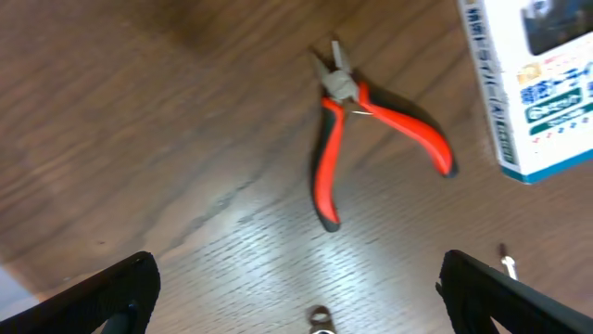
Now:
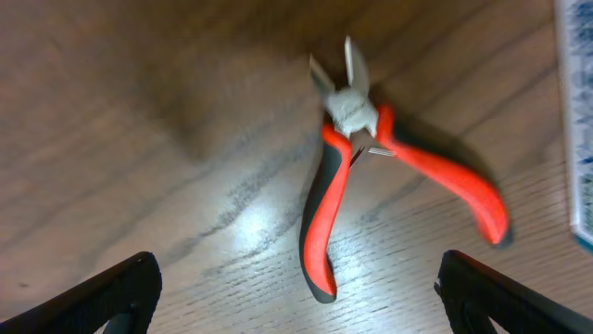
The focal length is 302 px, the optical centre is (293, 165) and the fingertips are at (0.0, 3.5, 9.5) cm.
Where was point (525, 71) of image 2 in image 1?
[449, 55]
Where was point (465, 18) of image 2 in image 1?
[406, 24]
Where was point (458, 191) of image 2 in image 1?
[418, 139]
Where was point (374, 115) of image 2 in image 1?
[356, 87]
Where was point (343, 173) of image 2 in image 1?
[338, 127]
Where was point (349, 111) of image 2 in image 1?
[339, 86]
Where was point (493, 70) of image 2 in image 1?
[428, 56]
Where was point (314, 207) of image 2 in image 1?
[320, 157]
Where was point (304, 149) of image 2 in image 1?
[310, 117]
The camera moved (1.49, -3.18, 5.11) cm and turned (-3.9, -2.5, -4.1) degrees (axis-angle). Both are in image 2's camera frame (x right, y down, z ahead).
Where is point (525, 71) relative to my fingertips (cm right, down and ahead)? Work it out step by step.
In image 1: (449, 55)
Lens distortion: small
Without the rotation = (449, 55) rotated by (3.9, 2.5, 4.1) degrees = (479, 41)
Disparity in x = 479 − 525 = -46 px
Pixels from centre = 479 − 293 = 186 px
Depth = (focal length × move right − pixels from centre × move ahead) ÷ disparity = (302 × 1.49 − 186 × 5.11) ÷ (-46) = (449.98 − 950.46) ÷ (-46) = -500.48 ÷ (-46) = 10.9 cm
Right of the camera = (x − centre x) × depth ÷ focal length = (525 − 293) × 10.9 ÷ 302 = 8.4 cm
Down from the camera = (y − centre y) × depth ÷ focal length = (71 − 165) × 10.9 ÷ 302 = -3.4 cm
Offset = (right, down, depth) − fingertips = (8.4, -3.4, 10.9) − (0.0, 3.5, 9.5) = (8.4, -6.9, 1.4) cm
Would the fingertips close on that exact spot? no
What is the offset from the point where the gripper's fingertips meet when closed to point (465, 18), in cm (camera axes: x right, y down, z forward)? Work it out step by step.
In image 1: (406, 24)
Lens distortion: small
Without the rotation = (406, 24) rotated by (3.9, 2.5, 4.1) degrees = (437, 5)
Disparity in x = 437 − 465 = -28 px
Pixels from centre = 437 − 293 = 144 px
Depth = (focal length × move right − pixels from centre × move ahead) ÷ disparity = (302 × 1.49 − 144 × 5.11) ÷ (-28) = (449.98 − 735.84) ÷ (-28) = -285.86 ÷ (-28) = 10.2 cm
Right of the camera = (x − centre x) × depth ÷ focal length = (465 − 293) × 10.2 ÷ 302 = 5.8 cm
Down from the camera = (y − centre y) × depth ÷ focal length = (18 − 165) × 10.2 ÷ 302 = -5.0 cm
Offset = (right, down, depth) − fingertips = (5.8, -5.0, 10.2) − (0.0, 3.5, 9.5) = (5.8, -8.5, 0.7) cm
Would the fingertips close on that exact spot? no
